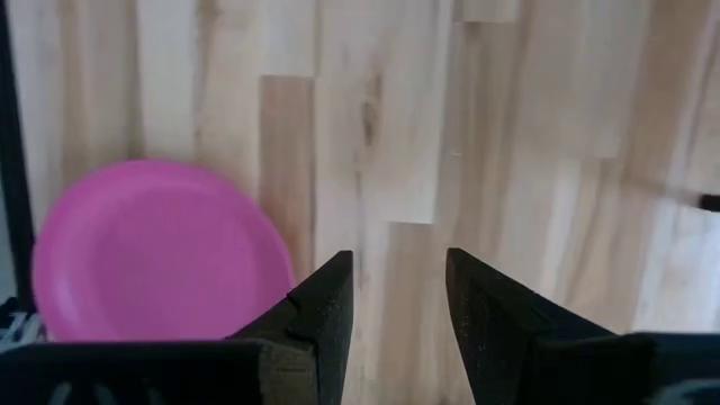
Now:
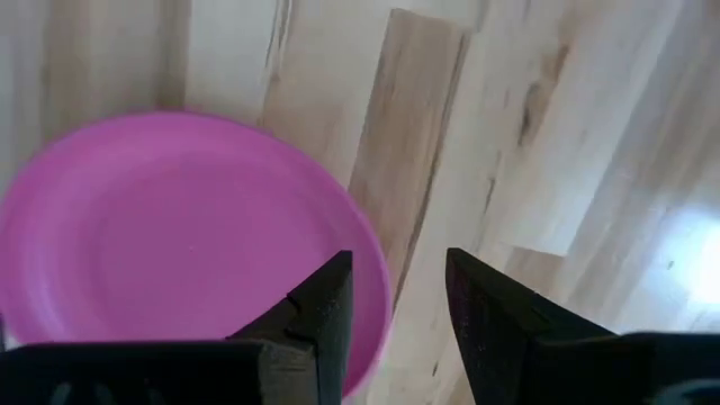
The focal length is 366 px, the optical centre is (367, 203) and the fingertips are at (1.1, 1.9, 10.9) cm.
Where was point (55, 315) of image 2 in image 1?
[79, 322]
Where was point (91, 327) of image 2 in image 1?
[103, 330]
